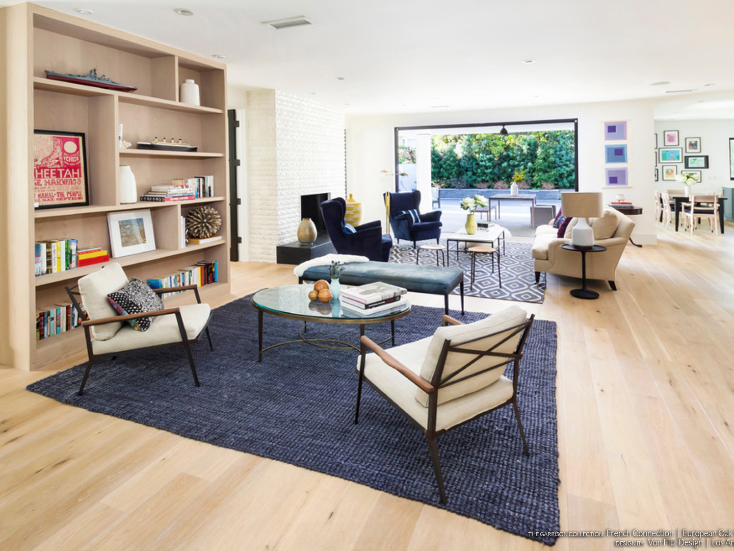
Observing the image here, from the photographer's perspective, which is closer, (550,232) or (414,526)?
(414,526)

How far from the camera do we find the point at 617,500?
6.57 feet

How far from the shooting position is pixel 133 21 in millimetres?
3982

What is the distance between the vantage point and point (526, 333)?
2238 mm

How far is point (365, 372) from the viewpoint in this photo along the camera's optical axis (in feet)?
8.22

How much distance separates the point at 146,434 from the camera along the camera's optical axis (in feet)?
8.42

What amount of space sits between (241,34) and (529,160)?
1316cm

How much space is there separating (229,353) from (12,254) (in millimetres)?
1641

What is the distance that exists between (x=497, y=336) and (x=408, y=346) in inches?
25.4

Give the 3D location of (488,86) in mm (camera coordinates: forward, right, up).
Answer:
(7166, 1731, 2685)

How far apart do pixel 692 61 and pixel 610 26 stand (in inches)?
85.8

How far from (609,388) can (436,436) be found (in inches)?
62.2

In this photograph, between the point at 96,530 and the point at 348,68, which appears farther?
the point at 348,68

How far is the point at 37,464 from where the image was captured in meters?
2.29

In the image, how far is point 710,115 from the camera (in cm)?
1121

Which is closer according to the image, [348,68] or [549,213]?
[348,68]

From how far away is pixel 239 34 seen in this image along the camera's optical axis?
14.4 ft

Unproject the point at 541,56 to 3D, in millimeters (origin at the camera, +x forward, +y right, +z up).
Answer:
(5363, 1852, 2332)

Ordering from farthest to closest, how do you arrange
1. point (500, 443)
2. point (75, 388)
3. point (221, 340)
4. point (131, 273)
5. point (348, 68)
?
point (348, 68) → point (131, 273) → point (221, 340) → point (75, 388) → point (500, 443)

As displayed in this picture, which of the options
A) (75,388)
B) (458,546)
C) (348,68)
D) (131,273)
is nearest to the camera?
(458,546)

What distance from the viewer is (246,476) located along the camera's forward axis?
86.6 inches

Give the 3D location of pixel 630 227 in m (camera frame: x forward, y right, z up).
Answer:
(5.57, 2.91, 0.53)

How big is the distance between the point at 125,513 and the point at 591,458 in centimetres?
201
